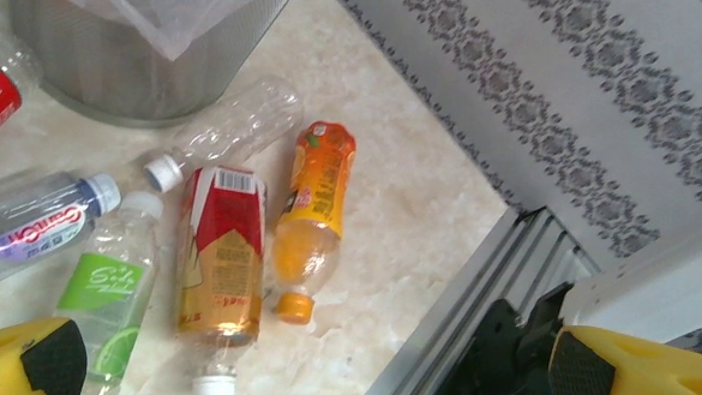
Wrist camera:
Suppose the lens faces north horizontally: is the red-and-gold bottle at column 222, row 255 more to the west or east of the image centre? West
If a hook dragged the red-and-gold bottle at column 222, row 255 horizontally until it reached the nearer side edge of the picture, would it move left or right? Left
